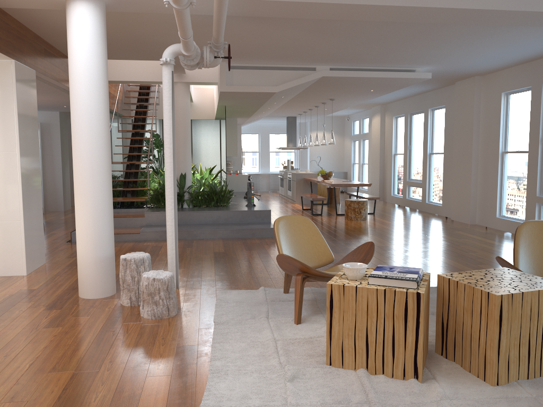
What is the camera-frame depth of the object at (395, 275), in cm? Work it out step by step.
Opposite edges: (369, 274), (421, 278)
Physical size parallel to the image plane ≈ 31.6 cm
Size in pixels = √((421 - 369)² + (278 - 274)²) = 52 px
Focal length ≈ 470 px
Depth = focal length · physical size / size in pixels = 470 · 31.6 / 52 = 285.6 cm
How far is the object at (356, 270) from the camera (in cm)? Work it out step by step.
Opposite edges: (342, 266), (367, 266)
Physical size parallel to the image plane ≈ 15.0 cm
Size in pixels = 367 - 342 = 25 px
Depth = focal length · physical size / size in pixels = 470 · 15.0 / 25 = 282.0 cm
